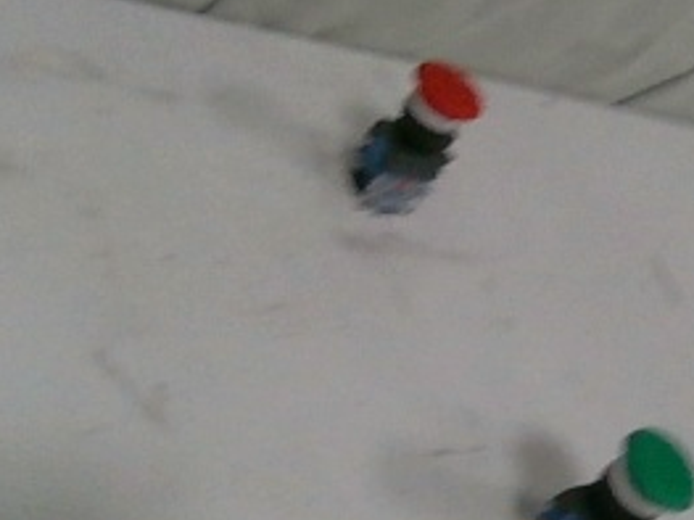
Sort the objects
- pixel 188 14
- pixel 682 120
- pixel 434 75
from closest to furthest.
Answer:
pixel 434 75 < pixel 188 14 < pixel 682 120

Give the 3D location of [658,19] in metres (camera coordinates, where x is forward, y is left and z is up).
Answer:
(0.681, -0.202, 0.155)

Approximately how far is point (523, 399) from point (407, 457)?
0.290 ft

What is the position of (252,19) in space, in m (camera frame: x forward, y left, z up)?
(0.593, 0.049, 0.128)

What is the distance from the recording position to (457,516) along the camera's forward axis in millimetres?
440

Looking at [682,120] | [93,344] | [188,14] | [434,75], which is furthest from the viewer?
[682,120]

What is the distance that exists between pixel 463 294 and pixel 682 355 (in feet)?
0.518

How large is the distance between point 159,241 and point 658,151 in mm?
440

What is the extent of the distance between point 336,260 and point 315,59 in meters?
0.153

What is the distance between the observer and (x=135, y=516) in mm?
369

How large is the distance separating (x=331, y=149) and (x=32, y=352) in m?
0.221

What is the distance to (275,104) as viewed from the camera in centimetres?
56.8

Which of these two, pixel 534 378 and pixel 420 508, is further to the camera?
pixel 534 378

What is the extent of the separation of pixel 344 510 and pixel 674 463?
136mm

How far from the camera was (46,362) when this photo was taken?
1.294ft

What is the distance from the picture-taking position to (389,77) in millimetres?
641

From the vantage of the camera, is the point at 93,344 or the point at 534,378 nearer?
the point at 93,344

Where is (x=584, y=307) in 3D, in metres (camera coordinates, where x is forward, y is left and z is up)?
(0.587, -0.135, -0.027)

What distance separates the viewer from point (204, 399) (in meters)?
0.417

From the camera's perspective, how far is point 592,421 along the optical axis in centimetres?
52.6

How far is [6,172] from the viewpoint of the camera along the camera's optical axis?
17.60 inches

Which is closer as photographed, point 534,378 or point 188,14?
point 534,378

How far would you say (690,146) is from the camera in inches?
31.61
